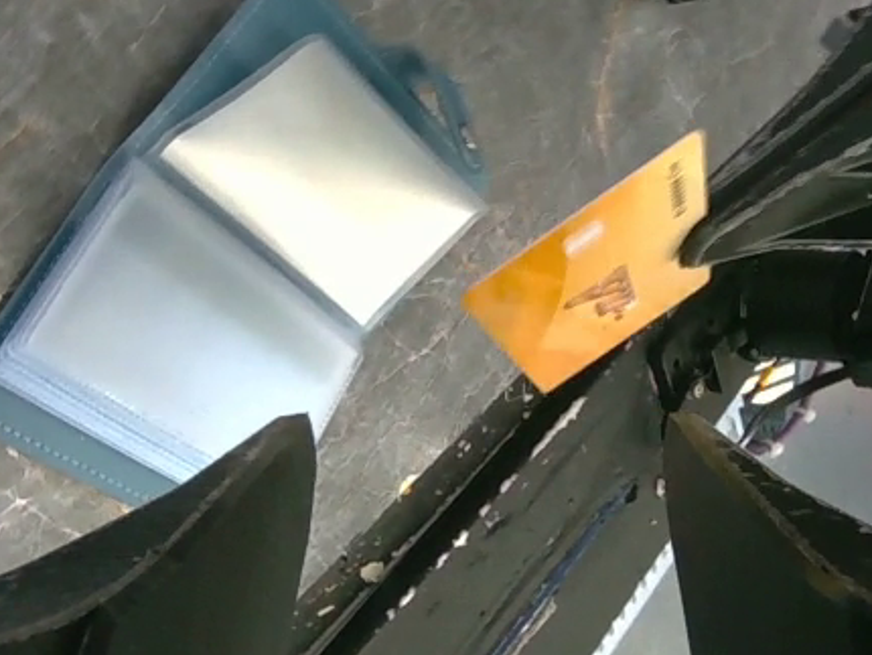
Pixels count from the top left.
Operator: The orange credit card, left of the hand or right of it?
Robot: Right
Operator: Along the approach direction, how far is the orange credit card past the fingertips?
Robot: 3.9 cm
